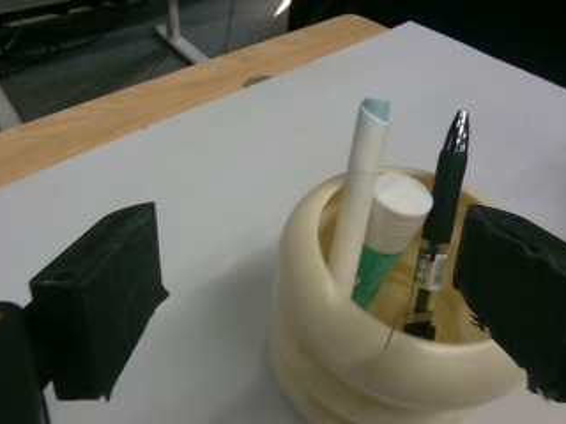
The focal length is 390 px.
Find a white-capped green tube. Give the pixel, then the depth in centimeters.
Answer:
[388, 232], 15.9 centimeters

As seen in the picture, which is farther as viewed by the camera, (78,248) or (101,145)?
(101,145)

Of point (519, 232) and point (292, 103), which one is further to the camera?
point (292, 103)

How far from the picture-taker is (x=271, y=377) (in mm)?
203

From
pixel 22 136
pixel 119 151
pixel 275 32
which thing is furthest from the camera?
pixel 275 32

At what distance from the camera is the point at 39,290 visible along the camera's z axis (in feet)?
0.199

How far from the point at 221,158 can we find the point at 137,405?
18.9 centimetres

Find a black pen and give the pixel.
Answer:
(439, 219)

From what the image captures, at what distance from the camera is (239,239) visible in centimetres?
26.1

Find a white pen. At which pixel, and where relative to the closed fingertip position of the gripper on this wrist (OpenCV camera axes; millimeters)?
(359, 193), offset (23, -15, 37)

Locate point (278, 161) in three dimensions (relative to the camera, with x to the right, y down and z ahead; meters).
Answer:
(-0.004, -0.041, 0.317)

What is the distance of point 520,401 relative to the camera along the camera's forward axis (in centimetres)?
20.7

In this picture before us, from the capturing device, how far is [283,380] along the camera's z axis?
0.601 ft

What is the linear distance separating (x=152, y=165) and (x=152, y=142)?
1.13 inches

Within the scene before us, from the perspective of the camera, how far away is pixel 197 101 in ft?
1.303

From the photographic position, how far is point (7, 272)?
227 mm

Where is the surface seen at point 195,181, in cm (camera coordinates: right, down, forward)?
(-6.7, -2.4, 29.3)

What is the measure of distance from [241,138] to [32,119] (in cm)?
133.0

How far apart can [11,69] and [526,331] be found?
191.9 cm

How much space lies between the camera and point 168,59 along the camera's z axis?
5.413ft
